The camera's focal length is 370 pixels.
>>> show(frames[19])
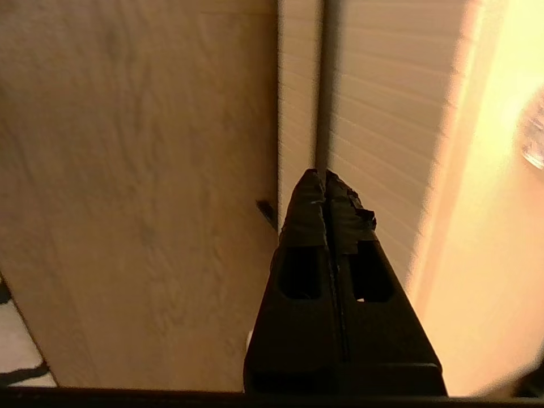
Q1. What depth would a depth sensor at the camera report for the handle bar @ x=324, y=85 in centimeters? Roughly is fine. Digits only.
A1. 39

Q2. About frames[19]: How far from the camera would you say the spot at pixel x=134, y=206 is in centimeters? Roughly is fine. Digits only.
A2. 64

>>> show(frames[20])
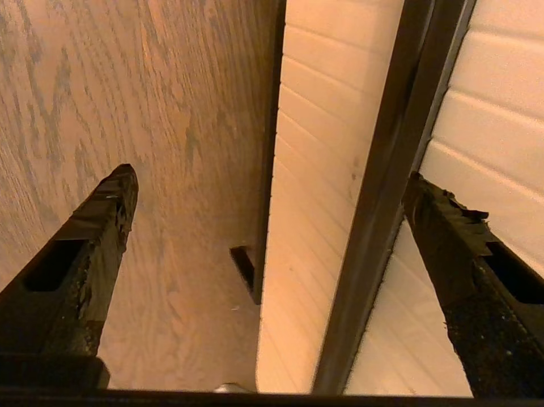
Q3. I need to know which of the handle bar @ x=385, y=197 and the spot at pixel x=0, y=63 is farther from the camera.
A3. spot at pixel x=0, y=63

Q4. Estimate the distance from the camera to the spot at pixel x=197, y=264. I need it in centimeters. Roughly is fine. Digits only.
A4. 52

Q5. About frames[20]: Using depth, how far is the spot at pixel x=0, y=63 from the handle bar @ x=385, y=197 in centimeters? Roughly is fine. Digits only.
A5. 34

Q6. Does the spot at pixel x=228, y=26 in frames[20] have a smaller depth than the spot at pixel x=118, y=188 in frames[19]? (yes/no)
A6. yes

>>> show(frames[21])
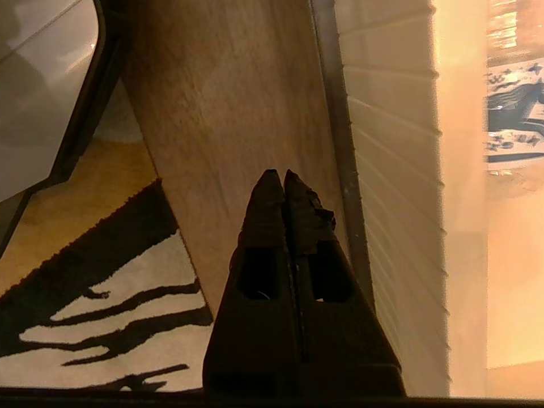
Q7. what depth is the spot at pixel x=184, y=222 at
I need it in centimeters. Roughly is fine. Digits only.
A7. 57

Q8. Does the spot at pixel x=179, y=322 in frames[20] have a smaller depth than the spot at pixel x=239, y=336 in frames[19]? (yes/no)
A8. yes

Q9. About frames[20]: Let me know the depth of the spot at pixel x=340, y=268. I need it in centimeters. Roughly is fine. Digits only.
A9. 25

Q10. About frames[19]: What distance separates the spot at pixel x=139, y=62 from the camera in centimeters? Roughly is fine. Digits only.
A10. 55

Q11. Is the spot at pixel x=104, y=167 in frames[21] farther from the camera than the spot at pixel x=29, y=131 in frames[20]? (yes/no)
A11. yes

